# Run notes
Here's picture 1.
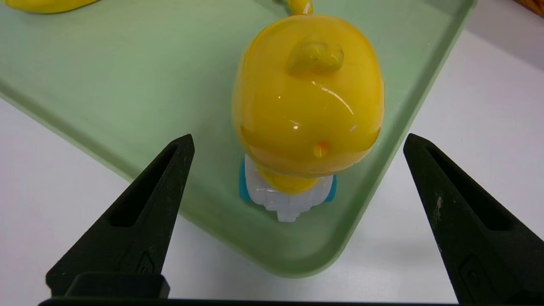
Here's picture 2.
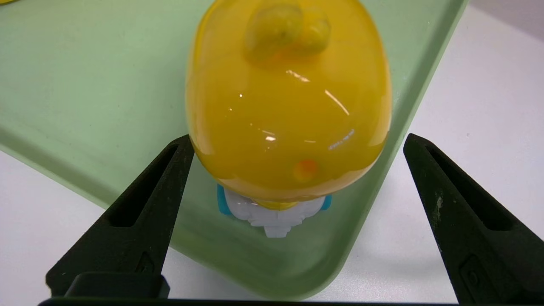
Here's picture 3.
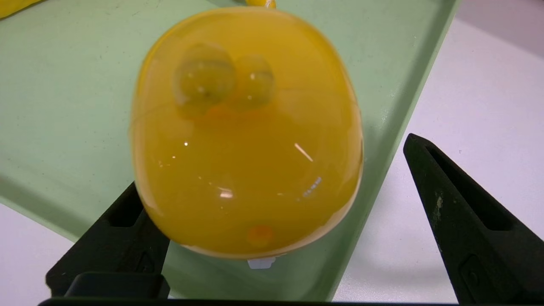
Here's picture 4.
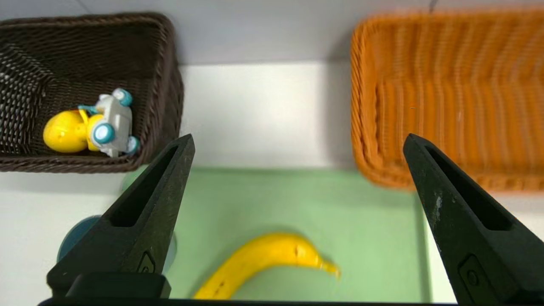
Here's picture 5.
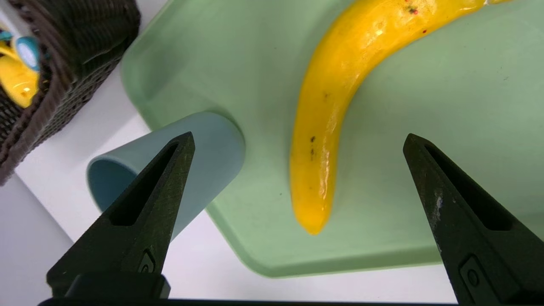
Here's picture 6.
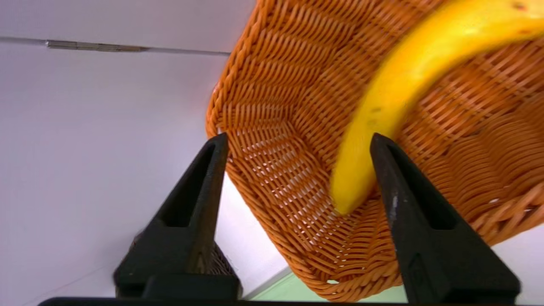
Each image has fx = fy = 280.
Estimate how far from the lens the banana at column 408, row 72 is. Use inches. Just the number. 6.8
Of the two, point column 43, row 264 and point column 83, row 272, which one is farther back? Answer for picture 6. point column 83, row 272
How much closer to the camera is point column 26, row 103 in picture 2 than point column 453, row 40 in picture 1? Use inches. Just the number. 1.7
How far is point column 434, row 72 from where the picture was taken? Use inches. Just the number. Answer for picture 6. 6.6
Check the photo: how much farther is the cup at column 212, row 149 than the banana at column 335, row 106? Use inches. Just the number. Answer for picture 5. 1.7
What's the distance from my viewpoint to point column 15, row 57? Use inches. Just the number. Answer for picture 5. 9.5
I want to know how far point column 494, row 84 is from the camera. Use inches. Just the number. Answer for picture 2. 7.1
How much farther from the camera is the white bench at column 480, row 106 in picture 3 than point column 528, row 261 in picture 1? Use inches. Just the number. 4.4
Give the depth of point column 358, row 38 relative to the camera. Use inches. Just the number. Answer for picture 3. 6.9
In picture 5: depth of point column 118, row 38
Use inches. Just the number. 8.6
